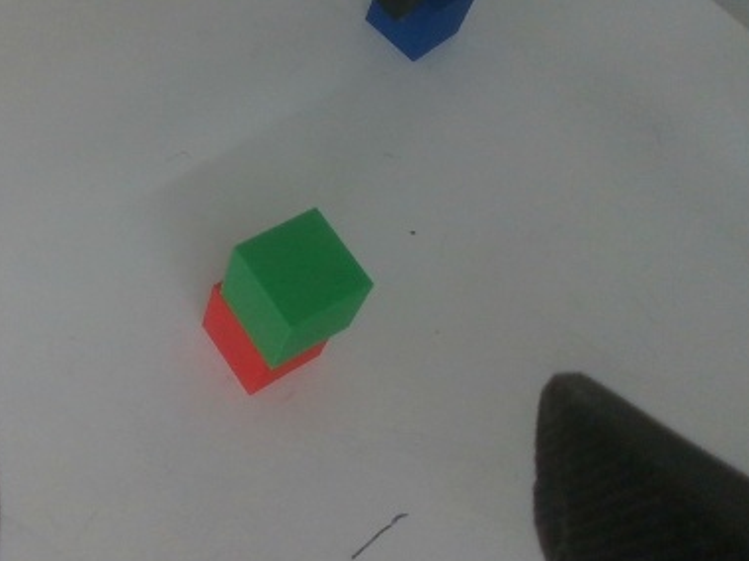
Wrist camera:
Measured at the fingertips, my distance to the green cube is thirty-one centimetres.
